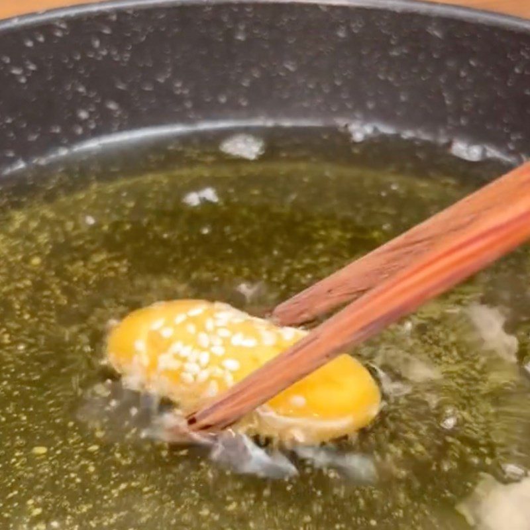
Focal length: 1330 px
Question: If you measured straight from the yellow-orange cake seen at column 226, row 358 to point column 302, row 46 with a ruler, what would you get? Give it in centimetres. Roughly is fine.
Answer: 11

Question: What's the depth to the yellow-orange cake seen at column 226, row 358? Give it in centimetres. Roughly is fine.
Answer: 27

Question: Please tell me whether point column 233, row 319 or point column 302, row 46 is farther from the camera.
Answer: point column 302, row 46

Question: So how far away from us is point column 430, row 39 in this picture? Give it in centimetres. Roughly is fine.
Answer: 34

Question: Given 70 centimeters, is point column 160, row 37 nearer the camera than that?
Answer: Yes

